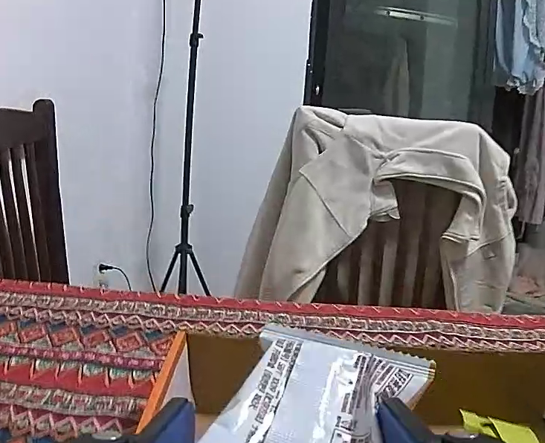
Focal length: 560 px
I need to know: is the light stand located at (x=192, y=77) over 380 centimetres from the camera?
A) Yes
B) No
B) No
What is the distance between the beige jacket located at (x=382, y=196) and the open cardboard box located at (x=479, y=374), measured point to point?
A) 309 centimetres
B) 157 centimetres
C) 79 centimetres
C) 79 centimetres
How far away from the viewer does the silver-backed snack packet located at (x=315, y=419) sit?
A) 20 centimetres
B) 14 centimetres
B) 14 centimetres
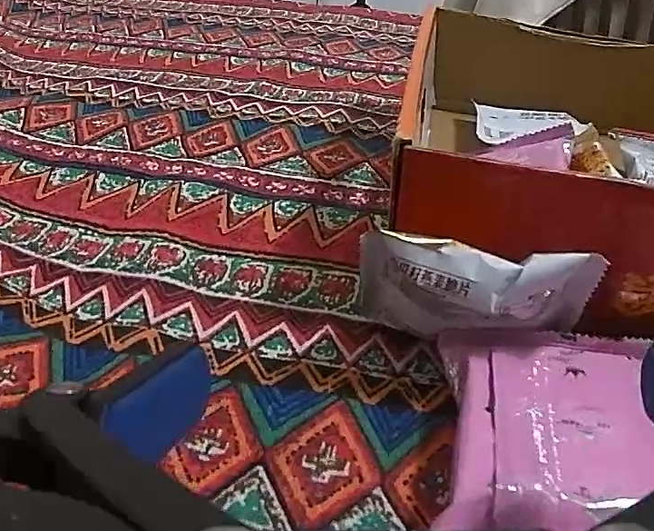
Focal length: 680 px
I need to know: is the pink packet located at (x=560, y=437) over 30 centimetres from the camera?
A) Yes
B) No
B) No
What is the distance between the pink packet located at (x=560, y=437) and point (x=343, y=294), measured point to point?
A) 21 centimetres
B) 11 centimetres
B) 11 centimetres
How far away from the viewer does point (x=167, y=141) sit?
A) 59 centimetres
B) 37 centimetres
B) 37 centimetres
